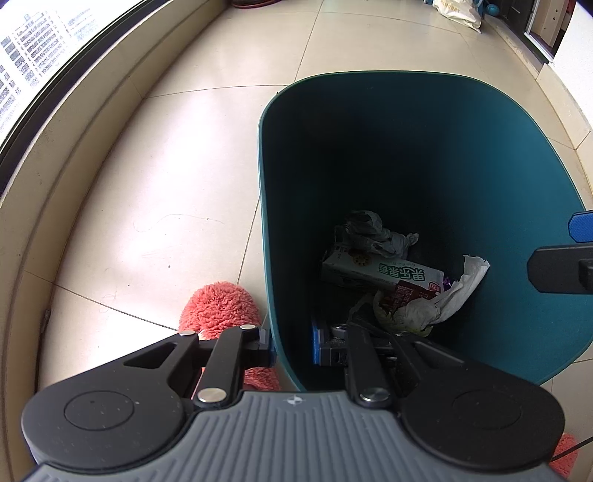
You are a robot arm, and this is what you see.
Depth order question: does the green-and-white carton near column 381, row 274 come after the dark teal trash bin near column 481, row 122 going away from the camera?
Yes
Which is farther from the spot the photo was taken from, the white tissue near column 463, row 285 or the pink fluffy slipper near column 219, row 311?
The pink fluffy slipper
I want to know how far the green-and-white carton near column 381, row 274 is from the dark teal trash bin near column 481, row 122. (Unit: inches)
About 8.8 inches
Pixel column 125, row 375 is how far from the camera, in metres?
About 0.062 metres
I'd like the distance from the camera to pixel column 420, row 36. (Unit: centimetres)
About 67.7 centimetres
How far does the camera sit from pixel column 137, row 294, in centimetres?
About 44.9 centimetres
